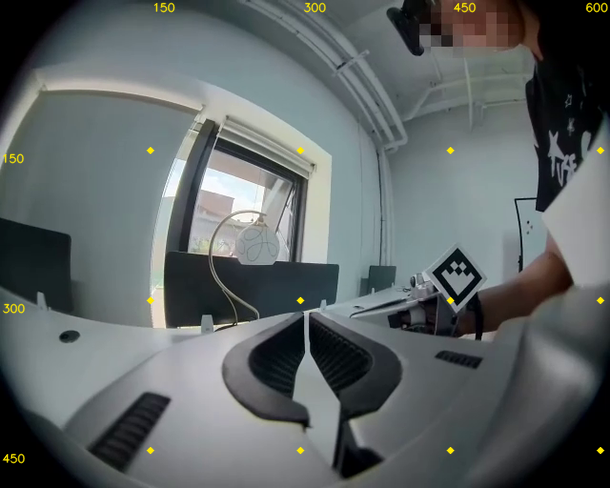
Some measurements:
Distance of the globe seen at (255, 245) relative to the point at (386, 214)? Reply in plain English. Going straight from the point at (386, 214) to the globe seen at (255, 245) covers 1.774 m.
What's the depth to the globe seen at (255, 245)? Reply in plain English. The globe seen at (255, 245) is at a depth of 0.356 m.
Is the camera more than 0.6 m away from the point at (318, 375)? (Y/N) N
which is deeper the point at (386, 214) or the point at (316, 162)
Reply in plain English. Comparing the point at (316, 162) and the point at (386, 214), the more distant object is the point at (386, 214).
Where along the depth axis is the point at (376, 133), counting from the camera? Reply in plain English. The distance between the camera and the point at (376, 133) comes out to 1.617 m.
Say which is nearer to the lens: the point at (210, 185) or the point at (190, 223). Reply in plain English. Between the point at (210, 185) and the point at (190, 223), the one that comes first in depth is the point at (190, 223).
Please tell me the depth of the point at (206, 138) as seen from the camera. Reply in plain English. The estimated depth of the point at (206, 138) from the camera is 0.587 m.
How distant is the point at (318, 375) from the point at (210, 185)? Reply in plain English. The 3D distance between the point at (210, 185) and the point at (318, 375) comes to 0.993 m.
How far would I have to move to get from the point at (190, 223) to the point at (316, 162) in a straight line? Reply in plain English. distance from the point at (190, 223) to the point at (316, 162) is roughly 0.948 m
